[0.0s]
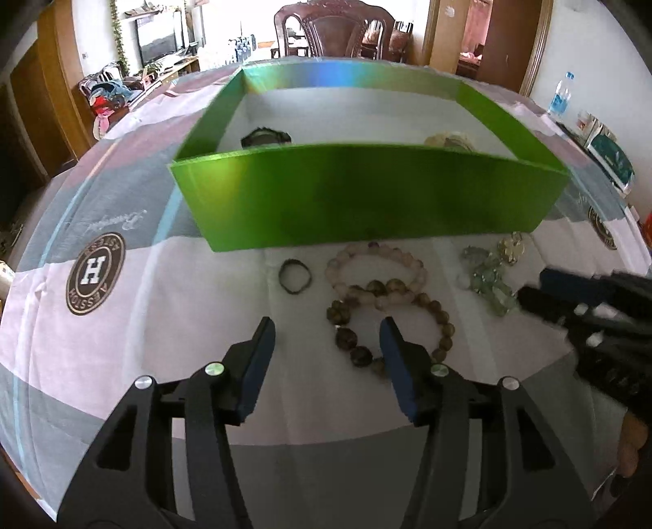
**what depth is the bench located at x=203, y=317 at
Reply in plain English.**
Estimated at 131 mm.

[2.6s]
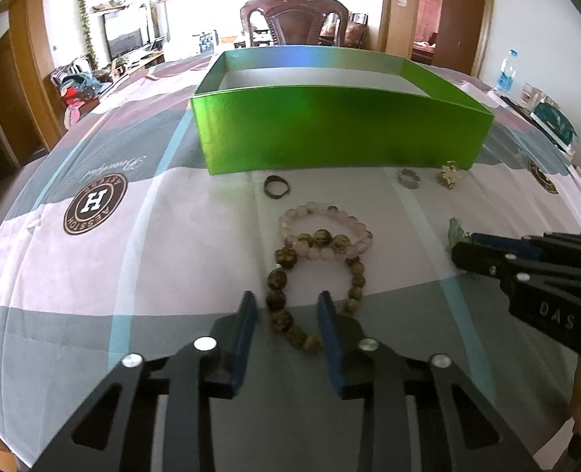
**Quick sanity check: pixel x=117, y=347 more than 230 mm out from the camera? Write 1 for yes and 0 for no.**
0

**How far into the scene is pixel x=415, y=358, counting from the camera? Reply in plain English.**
110 mm.

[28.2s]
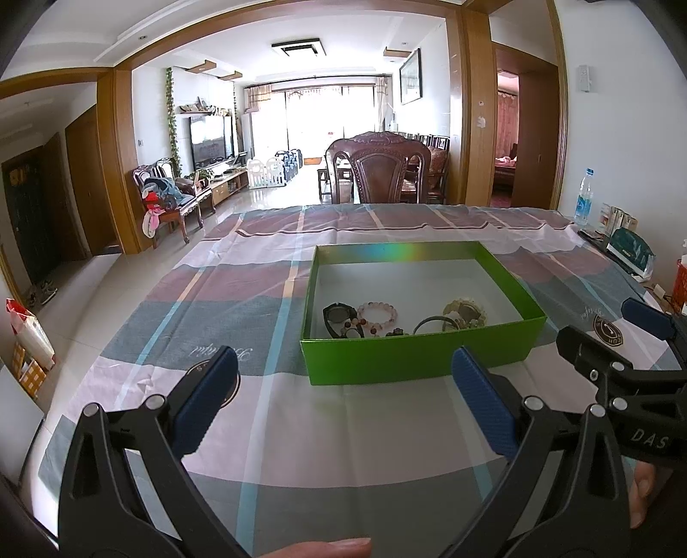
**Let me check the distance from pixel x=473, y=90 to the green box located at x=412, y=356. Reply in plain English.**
Roughly 2411 mm.

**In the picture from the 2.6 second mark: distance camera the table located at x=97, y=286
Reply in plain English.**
Approximately 130 mm.

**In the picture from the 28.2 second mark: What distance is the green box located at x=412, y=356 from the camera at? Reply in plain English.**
Somewhere near 247 mm.

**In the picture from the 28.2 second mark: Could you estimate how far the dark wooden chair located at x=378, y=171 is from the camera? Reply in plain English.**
The camera is 1059 mm from the dark wooden chair located at x=378, y=171.

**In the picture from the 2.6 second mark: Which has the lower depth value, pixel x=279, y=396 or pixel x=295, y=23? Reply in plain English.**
Pixel x=279, y=396 is the nearer one.

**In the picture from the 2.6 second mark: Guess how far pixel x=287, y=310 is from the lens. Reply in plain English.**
Around 129 mm.

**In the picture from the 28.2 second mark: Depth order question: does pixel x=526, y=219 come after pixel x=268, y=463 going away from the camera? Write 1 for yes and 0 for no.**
1

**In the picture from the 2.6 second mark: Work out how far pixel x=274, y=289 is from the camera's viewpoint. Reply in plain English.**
Depth: 135 mm.

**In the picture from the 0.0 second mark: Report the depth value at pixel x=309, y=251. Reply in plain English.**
Its depth is about 159 mm.

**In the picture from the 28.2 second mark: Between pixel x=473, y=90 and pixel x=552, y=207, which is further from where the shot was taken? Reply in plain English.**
It's pixel x=473, y=90.

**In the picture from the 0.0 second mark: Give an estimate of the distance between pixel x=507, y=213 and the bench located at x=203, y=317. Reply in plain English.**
That's roughly 220 mm.

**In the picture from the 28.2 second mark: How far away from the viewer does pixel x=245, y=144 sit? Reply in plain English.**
It's roughly 5106 mm from the lens.

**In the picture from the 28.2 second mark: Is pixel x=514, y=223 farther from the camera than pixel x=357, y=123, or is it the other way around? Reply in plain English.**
Pixel x=357, y=123 is farther.

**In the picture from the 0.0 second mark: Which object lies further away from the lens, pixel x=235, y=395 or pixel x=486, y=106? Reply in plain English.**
That would be pixel x=486, y=106.

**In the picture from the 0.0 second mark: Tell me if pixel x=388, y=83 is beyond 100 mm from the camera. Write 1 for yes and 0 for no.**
1

